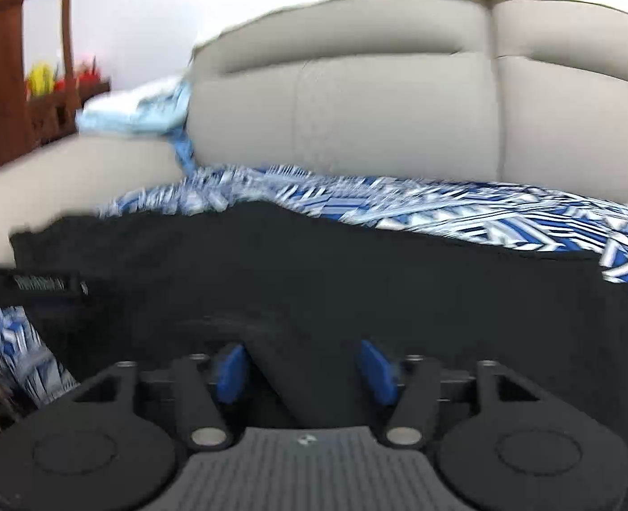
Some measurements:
the pants at (x=311, y=270) depth value:
217 mm
the spot at pixel (x=141, y=487)-the spot at pixel (x=359, y=191) closer to camera:
the spot at pixel (x=141, y=487)
camera depth of the spot at pixel (x=474, y=303):
195 mm
the spot at pixel (x=337, y=487) z-depth:
43 mm
the spot at pixel (x=416, y=97)–the pants at (x=311, y=270) distance:
437 mm
the spot at pixel (x=416, y=97) depth estimate:
504 mm
viewer distance to the spot at pixel (x=380, y=190):
427 mm
the spot at pixel (x=239, y=267) depth from viewpoint:
229 mm
